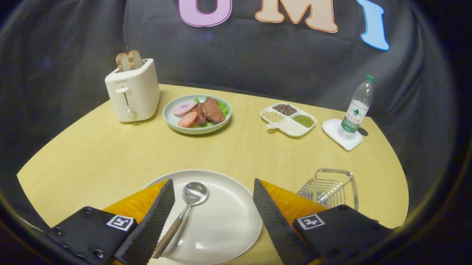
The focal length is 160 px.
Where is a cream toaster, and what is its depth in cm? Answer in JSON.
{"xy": [132, 85], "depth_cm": 40.9}
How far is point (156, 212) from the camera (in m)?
0.087
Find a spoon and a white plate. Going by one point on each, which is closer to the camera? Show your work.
Spoon: at (194, 191), depth ≈ 26.3 cm
White plate: at (192, 130), depth ≈ 41.8 cm
Compare the depths: 26.3 < 41.8
Closer to the camera: spoon
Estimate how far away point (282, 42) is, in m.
0.570
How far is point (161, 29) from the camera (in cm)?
67.6
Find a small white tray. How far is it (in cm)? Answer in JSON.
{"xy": [289, 126], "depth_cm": 45.5}
